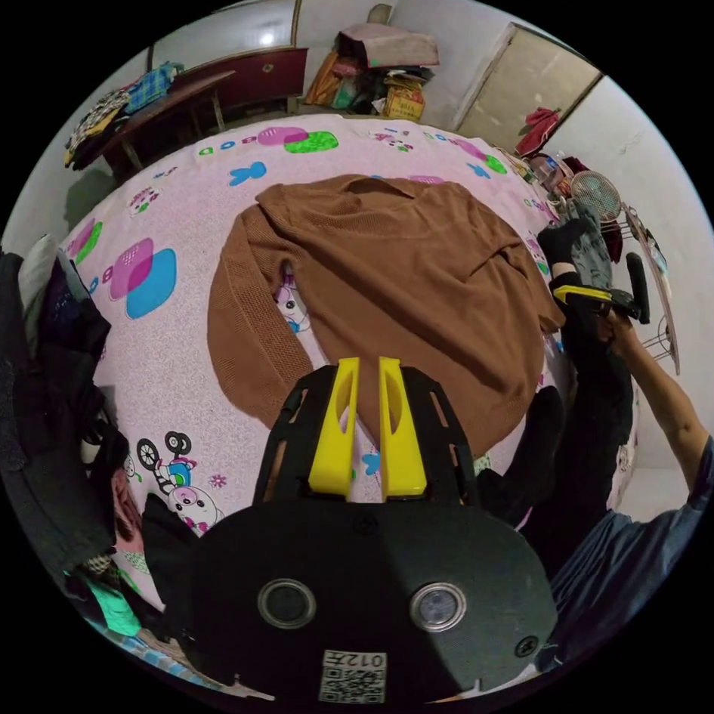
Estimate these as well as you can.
Q1. Could you estimate how far point column 240, row 397 is from the camera in centimetres?
A1. about 27.2 centimetres

Q2. Please tell me the depth of point column 360, row 250 as seen from the camera. Answer in centimetres.
A2. about 32.1 centimetres

Q3. Could you estimate how far point column 227, row 221 is from the camera in centimetres?
A3. about 31.6 centimetres

Q4. Need depth of point column 464, row 206 from the camera. Answer in centimetres.
A4. about 38.6 centimetres

